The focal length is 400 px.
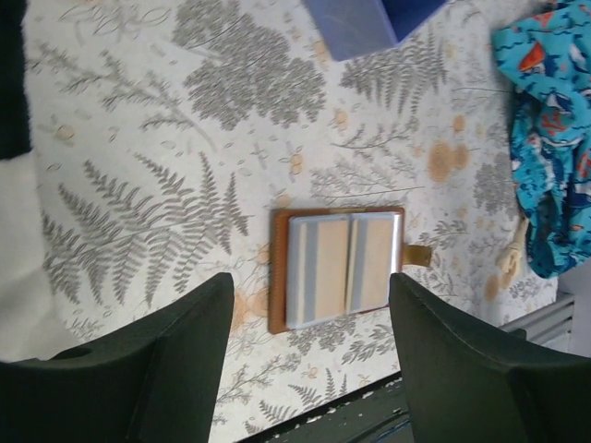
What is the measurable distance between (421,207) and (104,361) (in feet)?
1.329

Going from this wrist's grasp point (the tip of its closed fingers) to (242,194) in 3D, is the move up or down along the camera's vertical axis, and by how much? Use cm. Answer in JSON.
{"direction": "up", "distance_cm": 4.1}

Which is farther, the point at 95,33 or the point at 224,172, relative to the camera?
the point at 224,172

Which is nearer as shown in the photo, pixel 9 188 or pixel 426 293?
pixel 426 293

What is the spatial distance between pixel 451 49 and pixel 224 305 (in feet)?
1.369

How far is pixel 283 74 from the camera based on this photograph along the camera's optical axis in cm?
31.4

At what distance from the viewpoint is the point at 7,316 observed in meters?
0.154

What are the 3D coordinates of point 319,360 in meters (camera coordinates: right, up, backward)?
(0.023, -0.130, -0.370)

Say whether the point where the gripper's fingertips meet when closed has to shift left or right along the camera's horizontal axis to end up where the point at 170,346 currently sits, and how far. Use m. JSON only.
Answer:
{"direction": "left", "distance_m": 0.033}

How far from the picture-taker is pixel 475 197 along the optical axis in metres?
0.491

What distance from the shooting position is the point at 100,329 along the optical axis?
25.9cm

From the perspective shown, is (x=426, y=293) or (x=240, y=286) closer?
(x=426, y=293)

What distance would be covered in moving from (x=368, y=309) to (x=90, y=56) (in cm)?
30.9

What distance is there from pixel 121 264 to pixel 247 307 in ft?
0.334

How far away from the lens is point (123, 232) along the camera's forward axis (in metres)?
0.260

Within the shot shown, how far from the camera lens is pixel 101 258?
0.255 metres

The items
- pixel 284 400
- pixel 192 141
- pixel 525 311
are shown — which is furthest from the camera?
pixel 525 311

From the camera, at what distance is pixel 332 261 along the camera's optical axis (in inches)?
13.70

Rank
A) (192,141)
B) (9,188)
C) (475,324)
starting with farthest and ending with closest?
1. (192,141)
2. (9,188)
3. (475,324)

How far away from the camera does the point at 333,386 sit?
15.12 inches

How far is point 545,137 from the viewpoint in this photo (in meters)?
0.508

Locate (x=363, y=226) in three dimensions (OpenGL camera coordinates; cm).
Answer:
(6.3, -0.5, -36.6)

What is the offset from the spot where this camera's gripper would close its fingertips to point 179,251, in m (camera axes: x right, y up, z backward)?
(-0.087, -0.001, -0.134)

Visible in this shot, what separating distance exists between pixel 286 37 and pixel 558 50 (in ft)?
1.344

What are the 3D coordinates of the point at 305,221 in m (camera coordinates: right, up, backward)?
(0.008, 0.000, -0.325)

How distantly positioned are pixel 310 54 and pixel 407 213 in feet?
0.626

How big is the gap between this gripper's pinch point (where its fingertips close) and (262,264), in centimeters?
17.7
